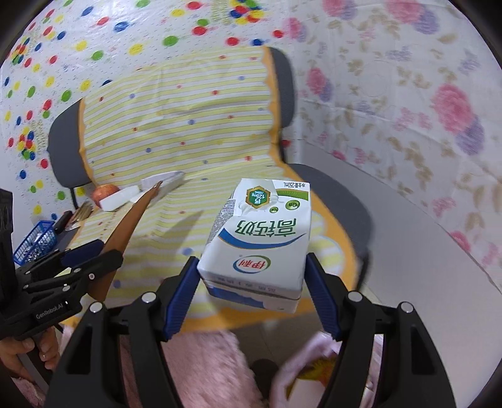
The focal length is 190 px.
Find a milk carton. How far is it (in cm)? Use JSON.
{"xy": [251, 262], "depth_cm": 10.8}
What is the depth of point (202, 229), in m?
0.303
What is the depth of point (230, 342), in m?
0.219
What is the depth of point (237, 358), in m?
0.206
